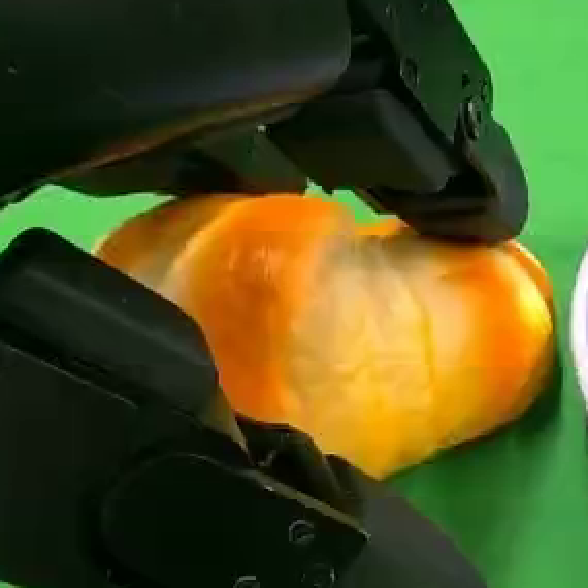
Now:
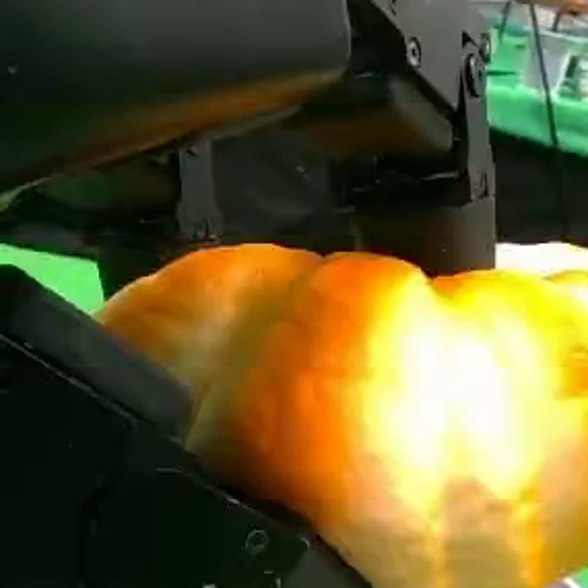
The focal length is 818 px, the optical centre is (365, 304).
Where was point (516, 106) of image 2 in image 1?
out of view
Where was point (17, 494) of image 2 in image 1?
on the gripper
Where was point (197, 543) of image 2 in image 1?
on the gripper
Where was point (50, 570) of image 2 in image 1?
on the gripper
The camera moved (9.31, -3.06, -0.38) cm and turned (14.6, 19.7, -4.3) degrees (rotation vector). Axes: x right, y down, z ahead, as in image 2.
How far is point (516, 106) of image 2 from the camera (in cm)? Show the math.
Same point in image 1: out of view, so can't triangulate
Estimated depth ≈ 78.9 cm
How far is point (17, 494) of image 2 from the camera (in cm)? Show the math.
Same point in image 1: it moves with the camera, so can't triangulate
Estimated depth ≈ 8.2 cm
